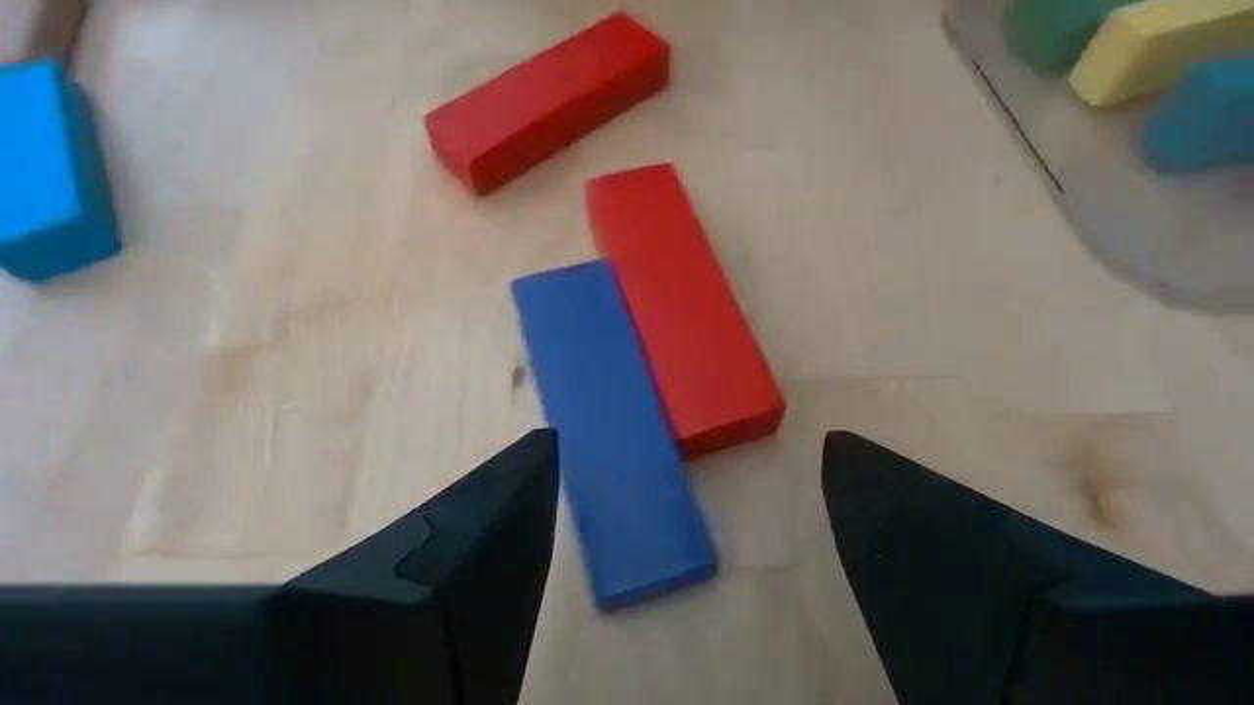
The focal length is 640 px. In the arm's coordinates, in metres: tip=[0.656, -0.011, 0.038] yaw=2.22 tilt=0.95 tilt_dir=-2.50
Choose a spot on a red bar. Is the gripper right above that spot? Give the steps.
Red bar: at (684, 302)
Where the gripper would land: (683, 506)
Offset right in the image: about 0.002 m
Offset up in the image: about 0.047 m
Image right, in the arm's axes = (cos(yaw), sin(yaw)) = (cos(2.22), sin(2.22)) = (-0.605, 0.797)
Image up, in the arm's axes = (-sin(yaw), cos(yaw)) = (-0.797, -0.605)
Move = offset right * image right + offset up * image up = 0.002 * (-0.605, 0.797) + 0.047 * (-0.797, -0.605) = (-0.039, -0.027) m
Target = tip + move = (0.656, -0.011) + (-0.039, -0.027) = (0.617, -0.038) m
Length of the move = sqrt((-0.039)^2 + (-0.027)^2) = 0.047 m
Lined up (within 0.02 m)? 0.047 >= 0.02, so no
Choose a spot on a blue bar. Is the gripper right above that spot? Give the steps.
Blue bar: at (612, 435)
Where the gripper would land: (683, 506)
Offset right in the image: about -0.014 m
Offset up in the image: about 0.016 m
Image right, in the arm's axes = (cos(yaw), sin(yaw)) = (cos(2.22), sin(2.22)) = (-0.605, 0.797)
Image up, in the arm's axes = (-sin(yaw), cos(yaw)) = (-0.797, -0.605)
Move = offset right * image right + offset up * image up = -0.014 * (-0.605, 0.797) + 0.016 * (-0.797, -0.605) = (-0.004, -0.021) m
Target = tip + move = (0.656, -0.011) + (-0.004, -0.021) = (0.652, -0.032) m
Length of the move = sqrt((-0.004)^2 + (-0.021)^2) = 0.021 m
Lined up (within 0.02 m)? 0.021 >= 0.02, so no
